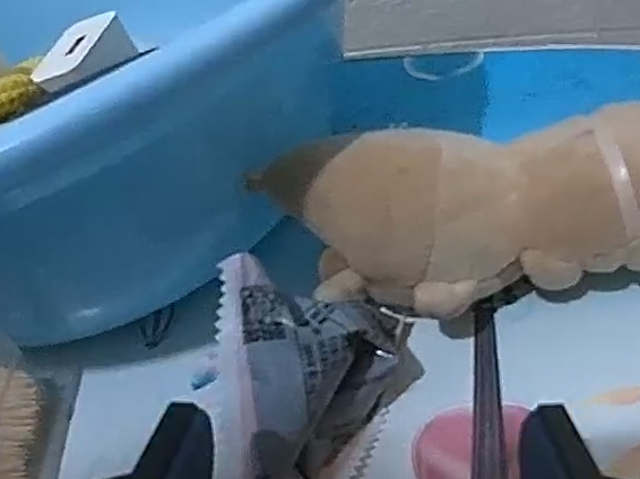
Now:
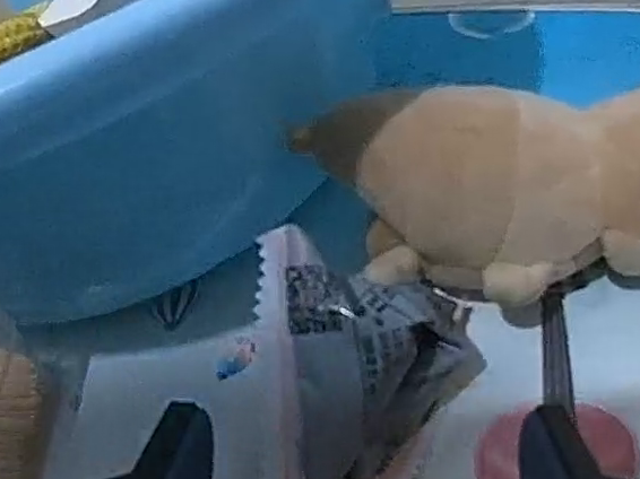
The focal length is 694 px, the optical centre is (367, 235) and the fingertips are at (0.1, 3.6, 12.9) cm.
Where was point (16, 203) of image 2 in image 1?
[17, 238]
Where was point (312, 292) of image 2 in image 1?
[261, 307]
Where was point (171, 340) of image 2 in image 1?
[153, 356]
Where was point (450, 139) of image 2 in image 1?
[381, 178]
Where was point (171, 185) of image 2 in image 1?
[148, 221]
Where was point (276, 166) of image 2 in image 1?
[240, 204]
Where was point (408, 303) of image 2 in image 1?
[346, 316]
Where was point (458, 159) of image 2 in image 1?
[388, 195]
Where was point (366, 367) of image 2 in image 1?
[307, 370]
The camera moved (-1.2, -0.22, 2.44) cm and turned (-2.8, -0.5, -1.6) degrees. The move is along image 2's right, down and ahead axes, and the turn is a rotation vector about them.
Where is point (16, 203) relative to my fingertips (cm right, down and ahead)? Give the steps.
Match in image 1: (17, 238)
Lens distortion: too large to triangulate
Estimated depth ≈ 12.4 cm
Right of the camera ≈ -6.9 cm
Down from the camera ≈ -0.6 cm
From the fingertips = (right, down, depth) − fingertips = (-6.9, -0.6, 12.4) − (0.1, 3.6, 12.9) = (-7.0, -4.2, -0.5) cm
Between the fingers? no
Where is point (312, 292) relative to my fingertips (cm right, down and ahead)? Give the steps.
Match in image 1: (261, 307)
Lens distortion: small
With the camera's turn undone = (261, 307) rotated by (2.8, 0.5, 1.6) degrees = (266, 270)
Shift in x = 266 − 312 = -46 px
Pixels from centre = 266 − 367 = -101 px
Depth = (focal length × move right − pixels from centre × move ahead) / shift = (694 × (-1.2) − (-101) × 2.44) / (-46) = (-832.8 − (-246.44)) / (-46) = -586.36 / (-46) = 12.7 cm
Right of the camera = (x − centre x) × depth / focal length = (312 − 367) × 12.7 / 694 = -1.0 cm
Down from the camera = (y − centre y) × depth / focal length = (292 − 235) × 12.7 / 694 = 1.0 cm
From the fingertips = (right, down, depth) − fingertips = (-1.0, 1.0, 12.7) − (0.1, 3.6, 12.9) = (-1.1, -2.6, -0.2) cm
Between the fingers? no
